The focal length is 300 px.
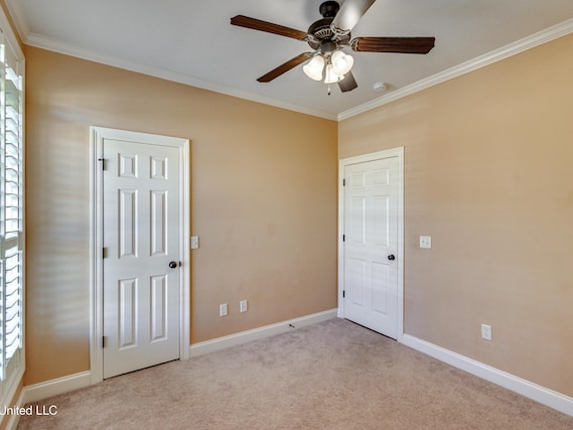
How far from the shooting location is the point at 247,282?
3.17 meters

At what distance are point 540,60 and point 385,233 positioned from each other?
1.89 m

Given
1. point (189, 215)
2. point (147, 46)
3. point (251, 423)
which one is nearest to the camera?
point (251, 423)

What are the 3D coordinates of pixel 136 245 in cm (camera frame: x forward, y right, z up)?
(257, -129, -26)

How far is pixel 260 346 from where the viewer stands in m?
3.04

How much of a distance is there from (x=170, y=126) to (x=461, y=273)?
2.94 metres

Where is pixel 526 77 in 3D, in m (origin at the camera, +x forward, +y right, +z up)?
(2.20, 1.81, 1.04)

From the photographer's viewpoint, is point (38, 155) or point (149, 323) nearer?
point (38, 155)

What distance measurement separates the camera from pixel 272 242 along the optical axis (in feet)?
11.0

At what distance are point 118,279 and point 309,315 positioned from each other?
215cm

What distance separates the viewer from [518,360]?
7.35ft

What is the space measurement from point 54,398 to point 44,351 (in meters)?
0.35

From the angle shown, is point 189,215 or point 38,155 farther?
point 189,215

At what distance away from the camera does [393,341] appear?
10.2 feet

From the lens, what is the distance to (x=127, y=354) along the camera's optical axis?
254 cm

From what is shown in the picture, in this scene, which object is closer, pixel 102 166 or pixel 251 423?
pixel 251 423

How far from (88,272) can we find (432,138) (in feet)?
10.6

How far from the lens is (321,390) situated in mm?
2299

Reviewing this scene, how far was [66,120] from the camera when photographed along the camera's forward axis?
90.5 inches

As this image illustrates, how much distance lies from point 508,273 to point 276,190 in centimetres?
228

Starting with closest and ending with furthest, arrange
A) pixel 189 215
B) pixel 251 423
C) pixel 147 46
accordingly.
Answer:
pixel 251 423, pixel 147 46, pixel 189 215

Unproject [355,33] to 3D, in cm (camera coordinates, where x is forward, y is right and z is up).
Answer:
(212, 50, 131)

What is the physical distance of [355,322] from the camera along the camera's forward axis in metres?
3.62
